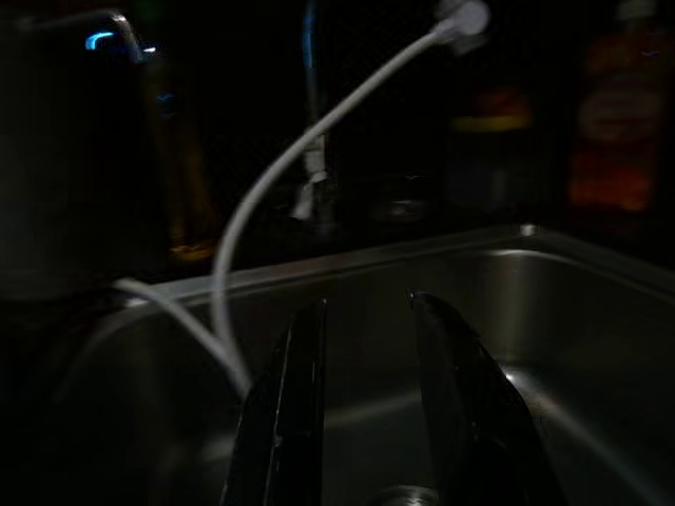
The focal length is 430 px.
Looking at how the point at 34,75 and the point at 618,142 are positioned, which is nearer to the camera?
the point at 34,75

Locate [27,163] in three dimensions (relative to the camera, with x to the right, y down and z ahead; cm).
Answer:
(-25.3, -6.7, 34.4)

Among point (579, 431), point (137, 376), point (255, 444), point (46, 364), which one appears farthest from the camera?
point (579, 431)

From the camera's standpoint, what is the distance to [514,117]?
0.521m

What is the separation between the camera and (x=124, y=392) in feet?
1.269

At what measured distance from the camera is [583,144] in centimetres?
51.4

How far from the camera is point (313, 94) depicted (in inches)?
18.38

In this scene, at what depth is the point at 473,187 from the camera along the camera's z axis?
21.99 inches

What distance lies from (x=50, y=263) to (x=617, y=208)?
60.7cm

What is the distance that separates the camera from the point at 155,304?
16.86 inches

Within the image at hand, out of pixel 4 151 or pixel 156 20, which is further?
pixel 156 20

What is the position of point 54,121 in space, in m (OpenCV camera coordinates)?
(-0.235, -0.104, 0.350)

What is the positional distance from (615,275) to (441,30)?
0.961ft

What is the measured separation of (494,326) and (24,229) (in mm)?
501

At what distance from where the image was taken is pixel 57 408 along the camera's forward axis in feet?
0.983

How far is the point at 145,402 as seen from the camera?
16.03 inches

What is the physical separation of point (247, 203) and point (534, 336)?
376 millimetres

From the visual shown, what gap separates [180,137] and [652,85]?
50.6cm

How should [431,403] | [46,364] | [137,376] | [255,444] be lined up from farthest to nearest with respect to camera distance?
[137,376], [46,364], [431,403], [255,444]

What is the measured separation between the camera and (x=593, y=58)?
0.486 metres

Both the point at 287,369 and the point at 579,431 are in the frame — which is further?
the point at 579,431

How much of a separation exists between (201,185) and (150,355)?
182 mm

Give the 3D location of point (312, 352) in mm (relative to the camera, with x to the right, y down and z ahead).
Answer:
(-5, 20, 81)
